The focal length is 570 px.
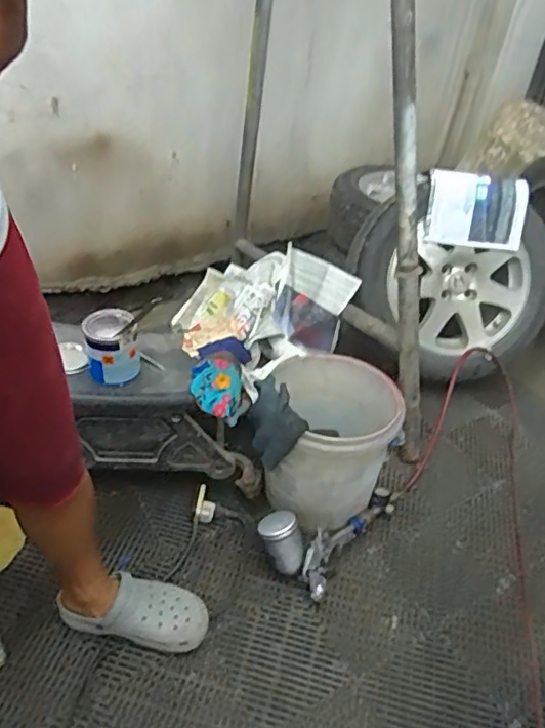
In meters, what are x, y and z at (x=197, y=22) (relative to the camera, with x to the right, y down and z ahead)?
(-0.219, -0.992, 1.666)

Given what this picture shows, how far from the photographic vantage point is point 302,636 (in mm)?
1109

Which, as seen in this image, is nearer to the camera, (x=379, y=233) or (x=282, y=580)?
(x=282, y=580)

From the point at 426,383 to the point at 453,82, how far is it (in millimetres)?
1387

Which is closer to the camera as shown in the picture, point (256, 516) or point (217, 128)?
point (256, 516)

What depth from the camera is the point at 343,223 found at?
6.176ft

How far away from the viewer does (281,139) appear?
2167 millimetres

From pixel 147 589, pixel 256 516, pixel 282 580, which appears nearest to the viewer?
pixel 147 589

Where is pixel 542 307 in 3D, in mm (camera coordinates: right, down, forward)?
(797, -168, 1693)

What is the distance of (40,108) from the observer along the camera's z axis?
5.288 feet

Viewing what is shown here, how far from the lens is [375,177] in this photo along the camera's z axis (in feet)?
6.45

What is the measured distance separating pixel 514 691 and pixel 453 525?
35.9 centimetres

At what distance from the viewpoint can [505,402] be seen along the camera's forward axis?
1638mm

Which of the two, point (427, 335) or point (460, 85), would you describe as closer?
point (427, 335)

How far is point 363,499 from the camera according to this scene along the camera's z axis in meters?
1.25

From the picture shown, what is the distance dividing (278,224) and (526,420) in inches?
49.42

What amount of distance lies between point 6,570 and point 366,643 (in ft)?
2.41

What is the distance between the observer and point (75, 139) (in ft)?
5.66

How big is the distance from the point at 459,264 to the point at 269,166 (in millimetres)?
946

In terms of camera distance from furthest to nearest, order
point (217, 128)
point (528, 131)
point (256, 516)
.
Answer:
point (528, 131) > point (217, 128) > point (256, 516)

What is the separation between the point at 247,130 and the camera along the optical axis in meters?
1.87

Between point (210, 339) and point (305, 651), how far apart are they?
0.66 metres

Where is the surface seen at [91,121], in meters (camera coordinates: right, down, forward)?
(-0.537, -0.719, 1.702)
